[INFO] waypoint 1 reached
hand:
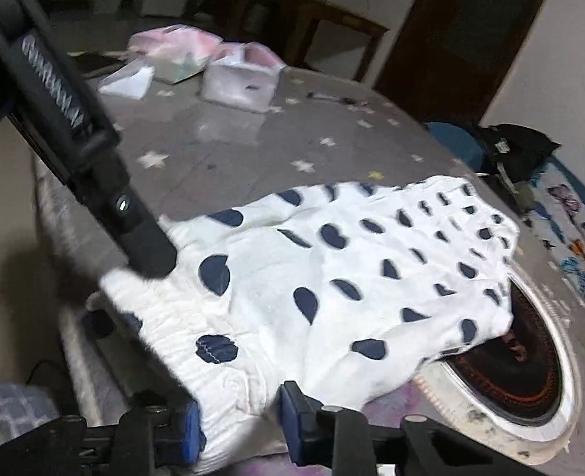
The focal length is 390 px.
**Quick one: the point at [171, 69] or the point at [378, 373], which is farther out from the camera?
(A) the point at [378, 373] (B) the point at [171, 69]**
(B) the point at [171, 69]

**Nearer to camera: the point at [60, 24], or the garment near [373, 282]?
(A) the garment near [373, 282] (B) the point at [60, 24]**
(A) the garment near [373, 282]

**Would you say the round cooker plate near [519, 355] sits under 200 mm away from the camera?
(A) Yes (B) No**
(B) No

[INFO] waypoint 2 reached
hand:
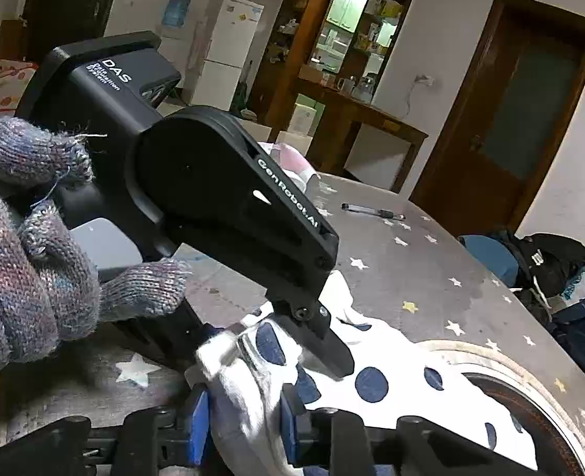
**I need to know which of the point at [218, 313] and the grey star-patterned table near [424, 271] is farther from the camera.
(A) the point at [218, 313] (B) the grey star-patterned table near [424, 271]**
(B) the grey star-patterned table near [424, 271]

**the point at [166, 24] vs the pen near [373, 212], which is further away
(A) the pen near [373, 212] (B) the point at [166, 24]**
(B) the point at [166, 24]

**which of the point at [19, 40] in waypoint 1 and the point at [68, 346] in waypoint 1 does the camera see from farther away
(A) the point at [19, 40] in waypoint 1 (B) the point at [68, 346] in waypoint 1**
(B) the point at [68, 346] in waypoint 1

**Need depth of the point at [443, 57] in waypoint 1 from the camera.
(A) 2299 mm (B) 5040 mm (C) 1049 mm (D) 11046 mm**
(A) 2299 mm

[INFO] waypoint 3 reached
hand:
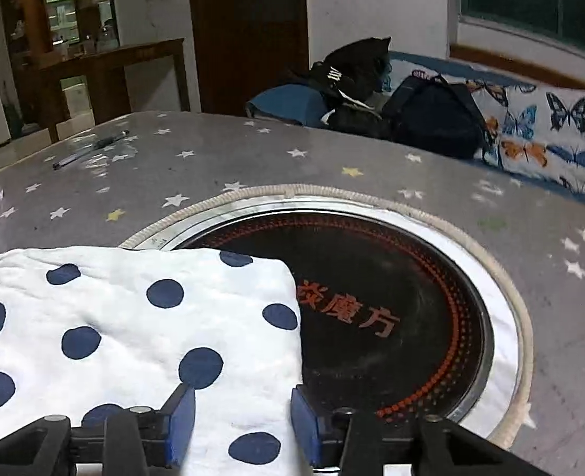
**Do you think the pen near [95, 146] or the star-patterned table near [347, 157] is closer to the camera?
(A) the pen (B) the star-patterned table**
(B) the star-patterned table

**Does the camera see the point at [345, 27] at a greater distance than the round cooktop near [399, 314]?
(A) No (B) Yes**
(B) Yes

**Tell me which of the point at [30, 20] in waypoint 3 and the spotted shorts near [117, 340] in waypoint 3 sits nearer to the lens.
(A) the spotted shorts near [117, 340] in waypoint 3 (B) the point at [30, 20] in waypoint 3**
(A) the spotted shorts near [117, 340] in waypoint 3

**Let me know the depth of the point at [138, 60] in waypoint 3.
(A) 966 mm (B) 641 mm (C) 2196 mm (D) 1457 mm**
(C) 2196 mm

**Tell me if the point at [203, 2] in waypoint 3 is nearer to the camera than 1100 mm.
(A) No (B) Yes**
(A) No

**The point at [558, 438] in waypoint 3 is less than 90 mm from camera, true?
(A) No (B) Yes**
(A) No

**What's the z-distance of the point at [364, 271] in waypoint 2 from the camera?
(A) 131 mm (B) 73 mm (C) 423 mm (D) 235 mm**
(C) 423 mm

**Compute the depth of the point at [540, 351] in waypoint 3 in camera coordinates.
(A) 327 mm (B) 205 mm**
(B) 205 mm

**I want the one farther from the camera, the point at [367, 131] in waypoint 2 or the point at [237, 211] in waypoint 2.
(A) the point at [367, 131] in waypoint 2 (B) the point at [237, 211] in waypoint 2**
(A) the point at [367, 131] in waypoint 2

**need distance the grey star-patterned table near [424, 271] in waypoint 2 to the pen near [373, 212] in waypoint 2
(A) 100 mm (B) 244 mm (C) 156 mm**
(C) 156 mm

